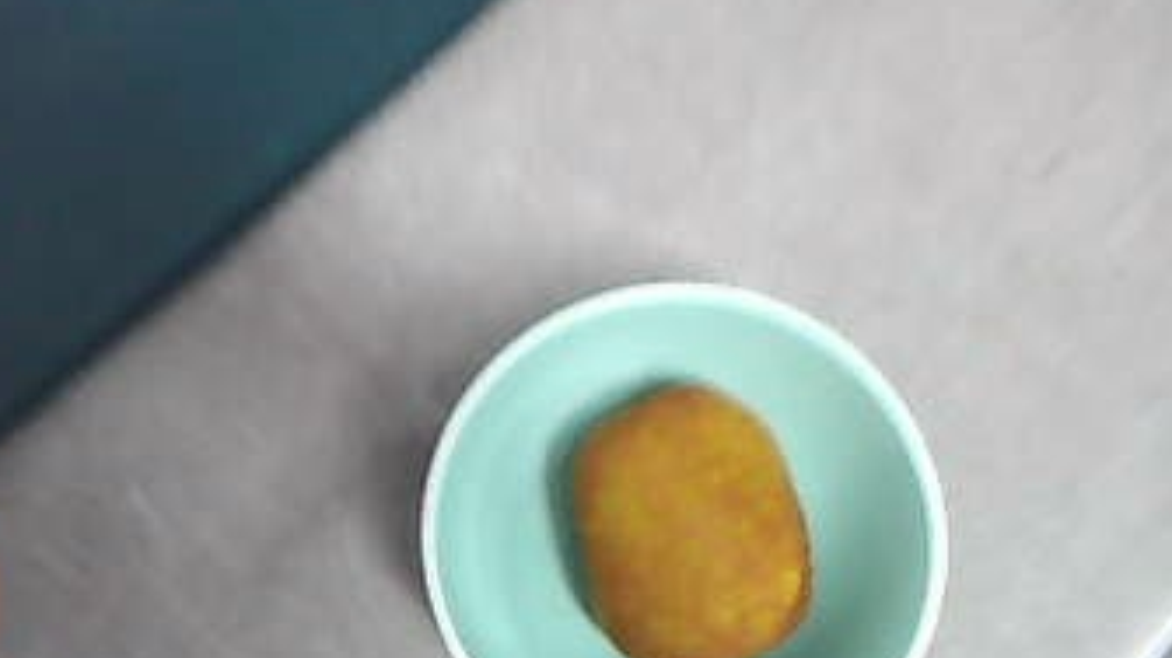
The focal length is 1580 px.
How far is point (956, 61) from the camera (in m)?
0.462
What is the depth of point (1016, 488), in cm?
42.8
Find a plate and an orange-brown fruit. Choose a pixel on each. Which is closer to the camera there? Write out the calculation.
Plate: pixel (89, 5), depth ≈ 44.2 cm
Orange-brown fruit: pixel (687, 526), depth ≈ 37.3 cm
Comparison: 37.3 < 44.2
Closer to the camera: orange-brown fruit
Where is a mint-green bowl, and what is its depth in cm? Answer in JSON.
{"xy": [495, 638], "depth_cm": 39.4}
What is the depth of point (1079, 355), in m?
0.440
